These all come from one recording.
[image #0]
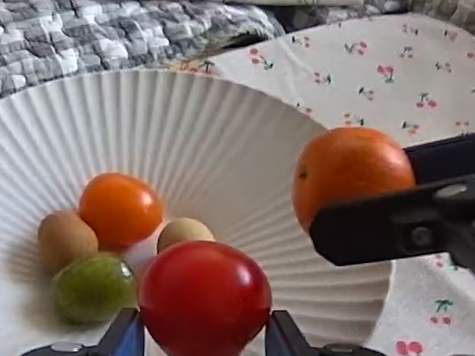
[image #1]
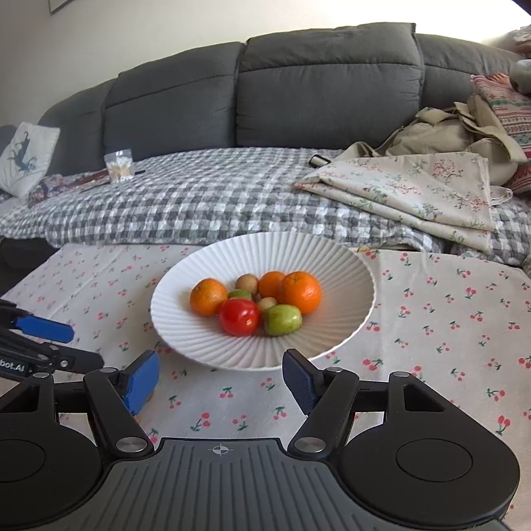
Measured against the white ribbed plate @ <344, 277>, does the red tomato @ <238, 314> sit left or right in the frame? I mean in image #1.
Left.
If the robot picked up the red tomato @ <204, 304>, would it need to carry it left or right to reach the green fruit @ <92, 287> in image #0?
Left.
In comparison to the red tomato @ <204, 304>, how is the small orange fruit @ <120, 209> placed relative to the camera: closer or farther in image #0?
Farther.
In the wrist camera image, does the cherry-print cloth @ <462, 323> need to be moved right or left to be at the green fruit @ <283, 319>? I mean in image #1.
Left.
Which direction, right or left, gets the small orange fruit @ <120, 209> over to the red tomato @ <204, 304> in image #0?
Right.
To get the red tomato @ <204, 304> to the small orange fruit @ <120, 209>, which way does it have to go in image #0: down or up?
Up.
